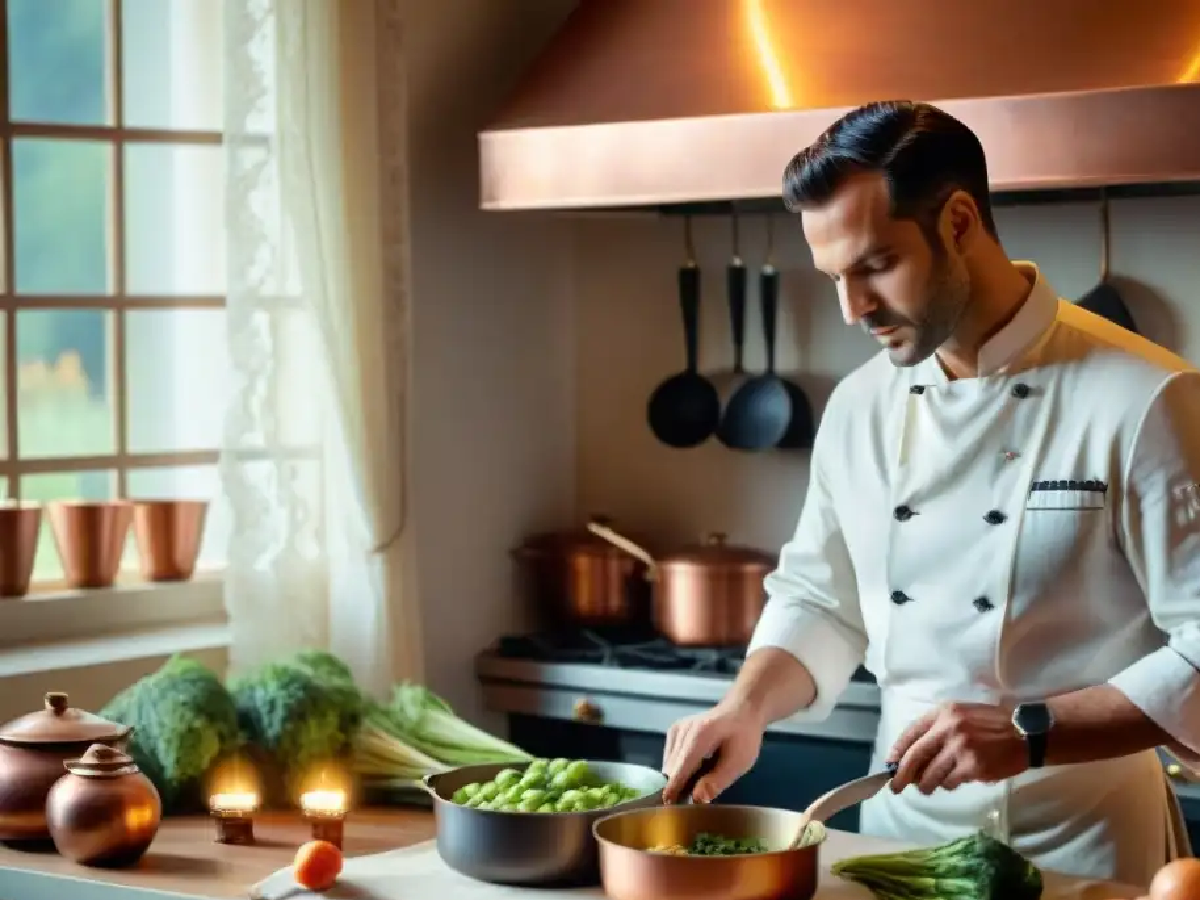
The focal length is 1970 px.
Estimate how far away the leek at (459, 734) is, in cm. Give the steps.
Edge pixels: (397, 684), (518, 761)
True span ≈ 20.8 cm
Span in pixels = sqrt((518 - 397)^2 + (761 - 684)^2) = 143 px
Depth = focal length * true span / span in pixels = 1970 * 20.8 / 143 = 286.5 cm
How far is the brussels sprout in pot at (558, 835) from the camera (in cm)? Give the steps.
Edge pixels: (423, 787), (663, 779)
True span ≈ 26.9 cm
Span in pixels = sqrt((663 - 423)^2 + (787 - 779)^2) = 240 px
Depth = focal length * true span / span in pixels = 1970 * 26.9 / 240 = 220.8 cm
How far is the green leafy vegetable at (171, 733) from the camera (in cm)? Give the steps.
Edge pixels: (123, 690), (200, 803)
True span ≈ 18.6 cm
Span in pixels = sqrt((200 - 123)^2 + (803 - 690)^2) = 137 px
Depth = focal length * true span / span in pixels = 1970 * 18.6 / 137 = 267.5 cm
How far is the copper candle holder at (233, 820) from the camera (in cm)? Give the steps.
Edge pixels: (233, 790), (233, 844)
True span ≈ 7.0 cm
Span in pixels = 844 - 790 = 54 px
Depth = focal length * true span / span in pixels = 1970 * 7.0 / 54 = 255.4 cm
